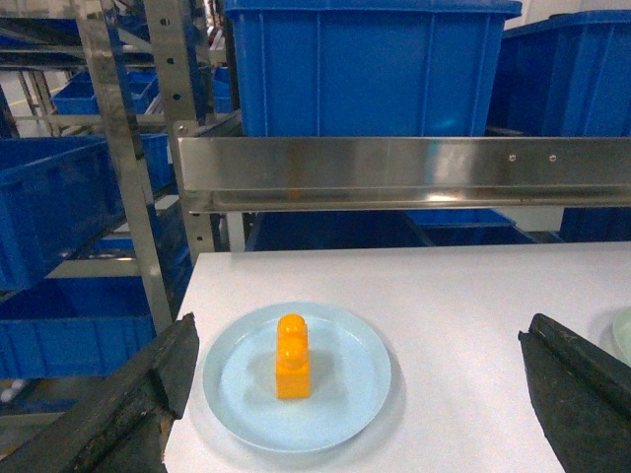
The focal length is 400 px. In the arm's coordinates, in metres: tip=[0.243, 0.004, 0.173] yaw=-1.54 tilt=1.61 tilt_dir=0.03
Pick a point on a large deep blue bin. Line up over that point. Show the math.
Large deep blue bin: at (340, 68)
Spot straight below the gripper: below the image
Offset right in the image: about 0.016 m
Offset up in the image: about 0.444 m
Image right, in the arm's axes = (cos(yaw), sin(yaw)) = (cos(-1.54), sin(-1.54)) = (0.031, -1.000)
Image up, in the arm's axes = (-sin(yaw), cos(yaw)) = (1.000, 0.031)
Move = offset right * image right + offset up * image up = 0.016 * (0.031, -1.000) + 0.444 * (1.000, 0.031) = (0.444, -0.002) m
Target = tip + move = (0.243, 0.004) + (0.444, -0.002) = (0.687, 0.002) m
Distance to move = sqrt(0.444^2 + (-0.002)^2) = 0.444 m
Lined up already (within 0.02 m)? 0.444 >= 0.02, so no
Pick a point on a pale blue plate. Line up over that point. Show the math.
Pale blue plate: at (349, 355)
Spot straight below the gripper: below the image
Offset right in the image: about 0.020 m
Offset up in the image: about 0.238 m
Image right, in the arm's axes = (cos(yaw), sin(yaw)) = (cos(-1.54), sin(-1.54)) = (0.031, -1.000)
Image up, in the arm's axes = (-sin(yaw), cos(yaw)) = (1.000, 0.031)
Move = offset right * image right + offset up * image up = 0.020 * (0.031, -1.000) + 0.238 * (1.000, 0.031) = (0.239, -0.013) m
Target = tip + move = (0.243, 0.004) + (0.239, -0.013) = (0.482, -0.009) m
Distance to move = sqrt(0.239^2 + (-0.013)^2) = 0.239 m
Lined up already (within 0.02 m)? 0.239 >= 0.02, so no
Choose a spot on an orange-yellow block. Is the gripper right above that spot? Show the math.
Orange-yellow block: at (292, 371)
Spot straight below the gripper: below the image
Offset right in the image: about -0.036 m
Offset up in the image: about 0.184 m
Image right, in the arm's axes = (cos(yaw), sin(yaw)) = (cos(-1.54), sin(-1.54)) = (0.031, -1.000)
Image up, in the arm's axes = (-sin(yaw), cos(yaw)) = (1.000, 0.031)
Move = offset right * image right + offset up * image up = -0.036 * (0.031, -1.000) + 0.184 * (1.000, 0.031) = (0.183, 0.042) m
Target = tip + move = (0.243, 0.004) + (0.183, 0.042) = (0.426, 0.046) m
Distance to move = sqrt(0.183^2 + 0.042^2) = 0.188 m
Lined up (within 0.02 m)? 0.188 >= 0.02, so no
